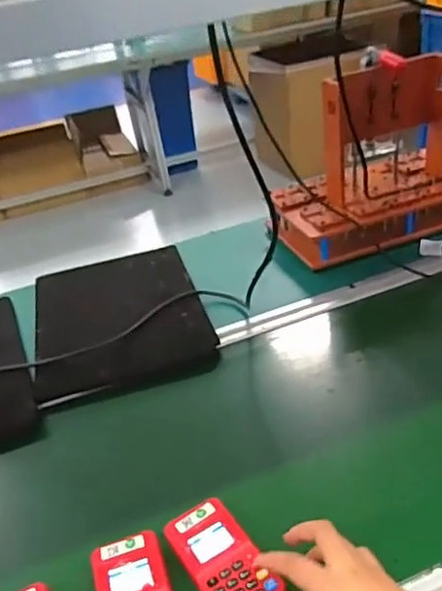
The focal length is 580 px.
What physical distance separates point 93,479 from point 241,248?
51.0cm

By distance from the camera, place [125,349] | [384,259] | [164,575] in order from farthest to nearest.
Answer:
[384,259] → [125,349] → [164,575]

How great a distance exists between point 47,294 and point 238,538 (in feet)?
1.908

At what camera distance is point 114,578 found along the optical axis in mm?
489

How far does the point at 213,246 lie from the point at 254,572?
669 millimetres

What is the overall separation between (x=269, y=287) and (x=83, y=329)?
28.9 cm

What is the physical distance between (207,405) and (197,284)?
35.6 centimetres

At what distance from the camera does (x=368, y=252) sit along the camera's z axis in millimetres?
932

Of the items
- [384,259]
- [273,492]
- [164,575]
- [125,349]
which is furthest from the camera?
[384,259]

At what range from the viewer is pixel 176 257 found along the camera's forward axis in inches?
39.17

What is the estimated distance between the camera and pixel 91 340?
82.1 cm

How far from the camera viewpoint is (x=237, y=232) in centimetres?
106.5

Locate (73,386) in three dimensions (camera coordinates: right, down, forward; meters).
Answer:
(-0.189, 0.119, 0.742)

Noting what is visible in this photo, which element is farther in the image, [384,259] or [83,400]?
[384,259]

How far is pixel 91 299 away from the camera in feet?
3.019

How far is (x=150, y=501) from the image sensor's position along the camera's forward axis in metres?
0.704

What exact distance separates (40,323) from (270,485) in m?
0.430

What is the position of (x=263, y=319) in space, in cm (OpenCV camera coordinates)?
(6.2, 3.7, 83.6)

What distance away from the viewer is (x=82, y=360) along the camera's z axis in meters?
0.780

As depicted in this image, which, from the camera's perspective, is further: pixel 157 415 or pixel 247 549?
pixel 157 415

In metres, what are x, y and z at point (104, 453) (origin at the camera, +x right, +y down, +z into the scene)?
(-0.148, 0.201, 0.719)

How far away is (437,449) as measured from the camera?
69.1 centimetres

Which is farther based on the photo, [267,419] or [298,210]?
[298,210]
